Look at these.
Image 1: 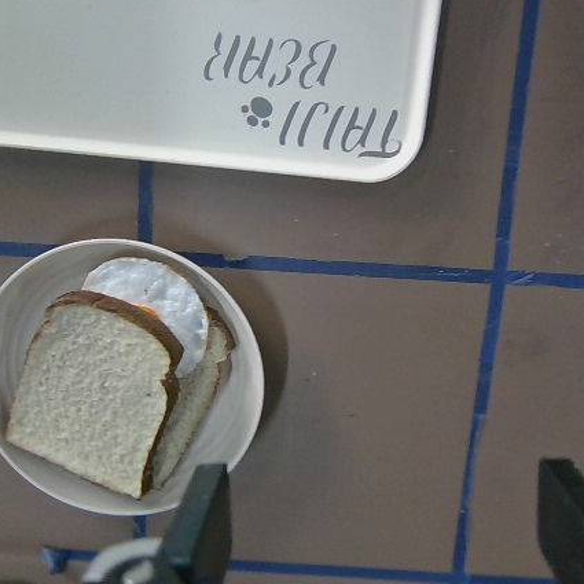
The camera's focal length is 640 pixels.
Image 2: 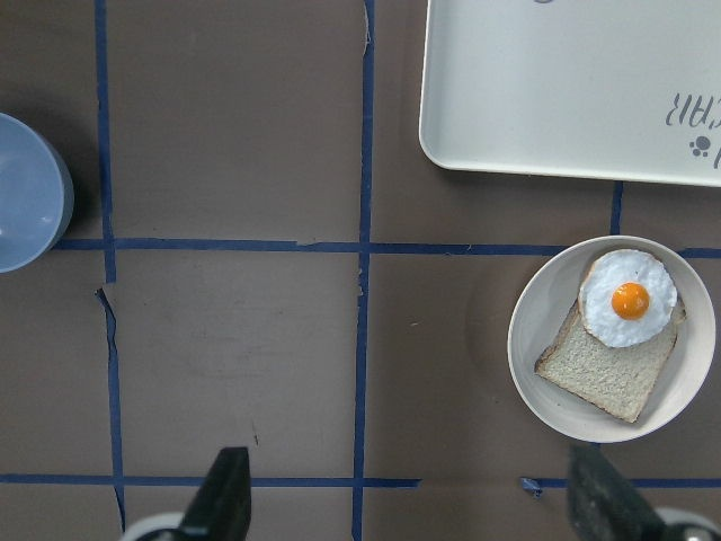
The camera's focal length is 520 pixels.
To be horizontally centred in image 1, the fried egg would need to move right.
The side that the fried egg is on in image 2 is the right.
